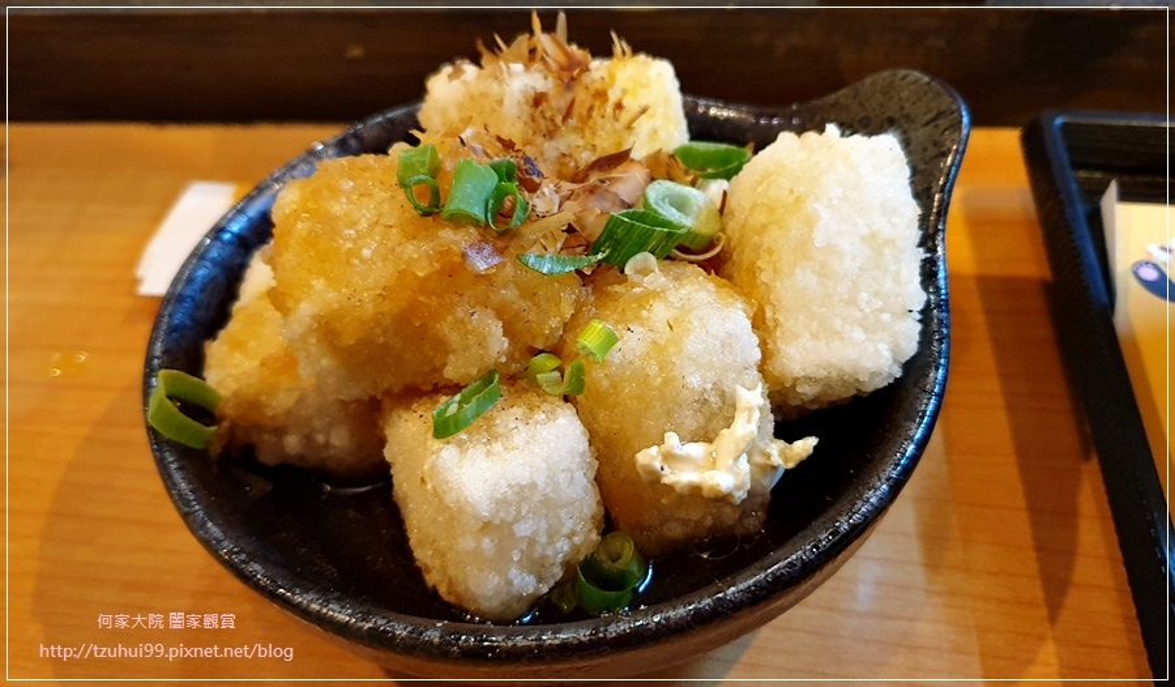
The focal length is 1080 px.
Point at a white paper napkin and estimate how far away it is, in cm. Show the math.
Location: (182, 233)
Endpoints: (139, 291), (221, 182)
Size in pixels = √((221 − 139)² + (291 − 182)²) = 136 px
Actual size ≈ 3.4 cm
Distance = focal length × actual size ÷ size in pixels = 1080 × 3.4 ÷ 136 = 27.0 cm
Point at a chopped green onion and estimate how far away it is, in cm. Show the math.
Location: (636, 237)
Endpoints: (592, 244), (684, 227)
Size in pixels = √((684 − 592)² + (244 − 227)²) = 94 px
Actual size ≈ 1.5 cm
Distance = focal length × actual size ÷ size in pixels = 1080 × 1.5 ÷ 94 = 17.2 cm
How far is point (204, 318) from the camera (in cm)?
19.7
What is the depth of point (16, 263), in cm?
26.4
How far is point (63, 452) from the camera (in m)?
0.222
